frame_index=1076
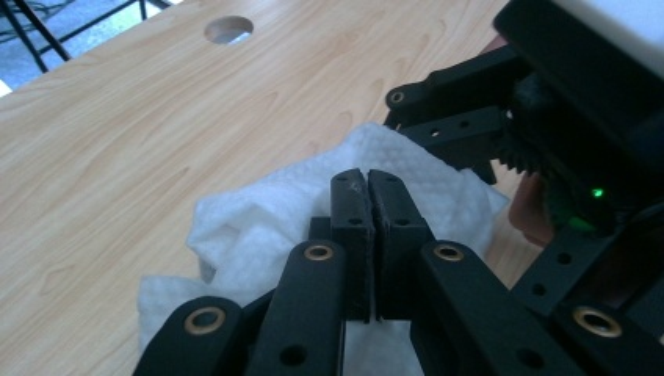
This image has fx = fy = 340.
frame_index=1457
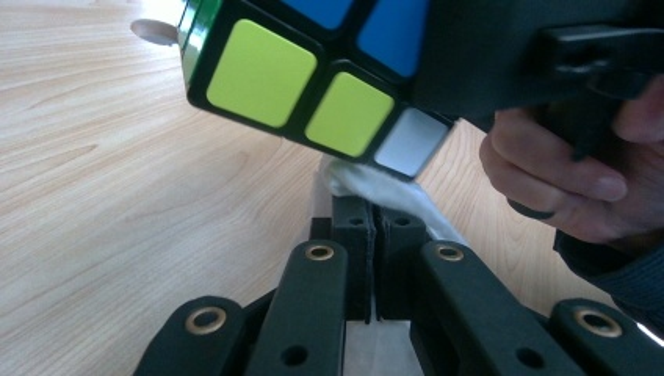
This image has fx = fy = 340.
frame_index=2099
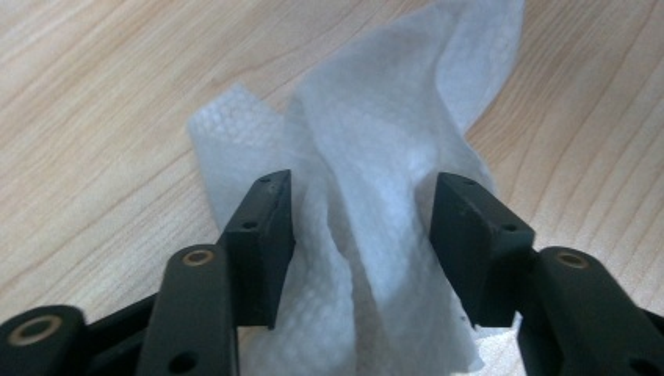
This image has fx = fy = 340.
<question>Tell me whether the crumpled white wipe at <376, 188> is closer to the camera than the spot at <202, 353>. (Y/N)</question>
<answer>N.</answer>
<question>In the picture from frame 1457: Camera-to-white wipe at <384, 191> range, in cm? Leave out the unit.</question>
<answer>10.7</answer>
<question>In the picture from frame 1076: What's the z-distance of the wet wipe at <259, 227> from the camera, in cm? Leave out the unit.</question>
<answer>9.8</answer>
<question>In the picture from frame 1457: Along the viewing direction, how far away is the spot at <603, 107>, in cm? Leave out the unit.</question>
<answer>9.3</answer>
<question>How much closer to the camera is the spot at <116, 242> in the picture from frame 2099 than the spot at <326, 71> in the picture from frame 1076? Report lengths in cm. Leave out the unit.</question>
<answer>19.6</answer>
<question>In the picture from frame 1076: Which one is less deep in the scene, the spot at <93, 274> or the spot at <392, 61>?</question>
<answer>spot at <93, 274></answer>
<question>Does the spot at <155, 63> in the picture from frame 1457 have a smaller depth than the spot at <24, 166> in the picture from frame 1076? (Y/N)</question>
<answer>N.</answer>
